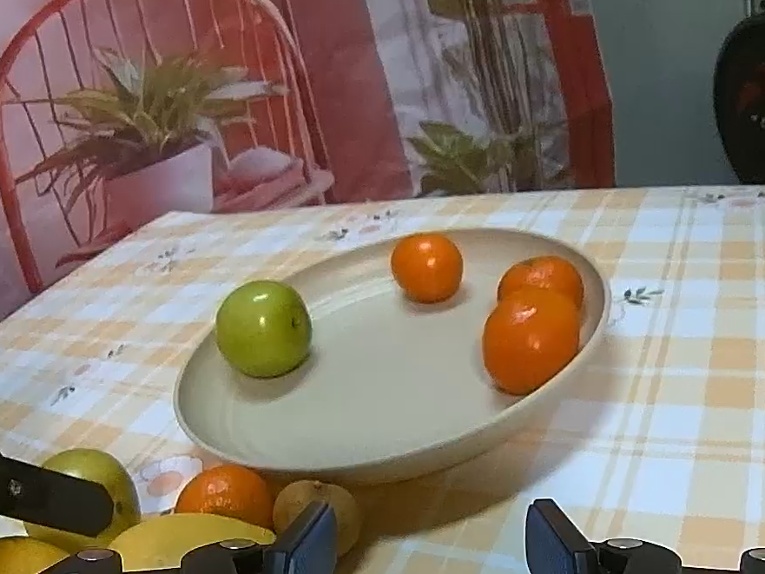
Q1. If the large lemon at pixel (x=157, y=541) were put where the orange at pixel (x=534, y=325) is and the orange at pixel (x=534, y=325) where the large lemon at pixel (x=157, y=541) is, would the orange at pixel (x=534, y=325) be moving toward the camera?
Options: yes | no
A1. yes

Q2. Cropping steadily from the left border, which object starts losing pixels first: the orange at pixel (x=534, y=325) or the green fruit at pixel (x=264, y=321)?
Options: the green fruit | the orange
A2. the green fruit

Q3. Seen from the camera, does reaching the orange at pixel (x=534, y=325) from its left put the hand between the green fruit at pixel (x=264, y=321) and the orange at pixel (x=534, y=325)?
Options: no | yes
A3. yes

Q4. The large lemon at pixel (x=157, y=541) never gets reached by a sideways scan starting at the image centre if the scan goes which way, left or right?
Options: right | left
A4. right

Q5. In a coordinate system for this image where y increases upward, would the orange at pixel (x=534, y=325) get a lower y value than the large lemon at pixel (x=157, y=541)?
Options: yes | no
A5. no

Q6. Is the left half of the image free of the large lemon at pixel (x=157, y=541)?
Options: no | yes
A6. no

